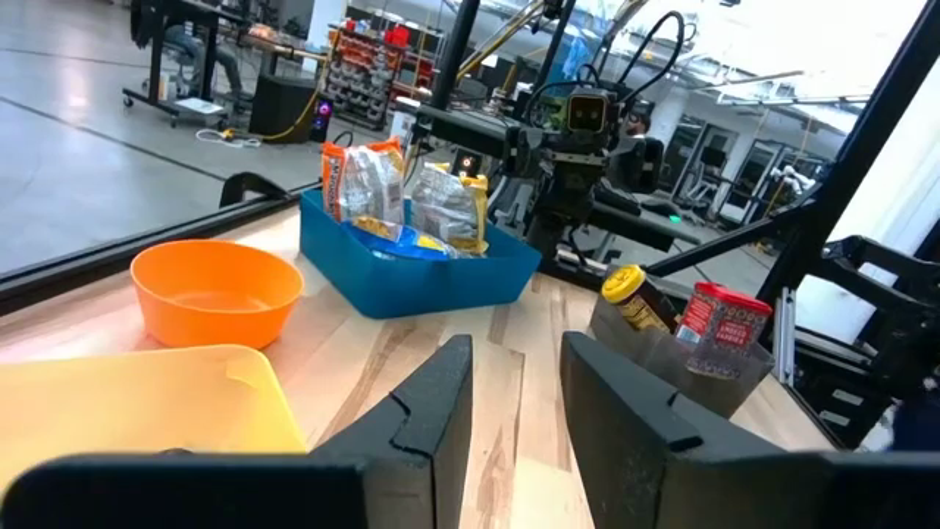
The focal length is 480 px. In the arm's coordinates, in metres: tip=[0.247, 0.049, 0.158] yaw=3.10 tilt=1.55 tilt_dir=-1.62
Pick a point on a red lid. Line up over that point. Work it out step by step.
Red lid: pixel (710, 288)
Going straight down, the gripper lands: below the image
Gap right in the image ≈ 0.241 m
Gap up in the image ≈ 0.322 m
Image right, in the arm's axes = (cos(yaw), sin(yaw)) = (cos(3.10), sin(3.10)) = (-0.999, 0.042)
Image up, in the arm's axes = (-sin(yaw), cos(yaw)) = (-0.042, -0.999)
Move = gap right * image right + gap up * image up = 0.241 * (-0.999, 0.042) + 0.322 * (-0.042, -0.999) = (-0.254, -0.312) m
Target = tip + move = (0.247, 0.049) + (-0.254, -0.312) = (-0.007, -0.263) m
Length of the move = sqrt((-0.254)^2 + (-0.312)^2) = 0.402 m
Lined up before the move (within 0.02 m)? 0.402 >= 0.02, so no
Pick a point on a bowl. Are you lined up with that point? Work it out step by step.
Bowl: pixel (221, 291)
Going straight down, the gripper lands: below the image
Gap right in the image ≈ -0.188 m
Gap up in the image ≈ 0.275 m
Image right, in the arm's axes = (cos(yaw), sin(yaw)) = (cos(3.10), sin(3.10)) = (-0.999, 0.042)
Image up, in the arm's axes = (-sin(yaw), cos(yaw)) = (-0.042, -0.999)
Move = gap right * image right + gap up * image up = -0.188 * (-0.999, 0.042) + 0.275 * (-0.042, -0.999) = (0.176, -0.283) m
Target = tip + move = (0.247, 0.049) + (0.176, -0.283) = (0.423, -0.234) m
Length of the move = sqrt(0.176^2 + (-0.283)^2) = 0.333 m
Lined up (within 0.02 m)? 0.333 >= 0.02, so no
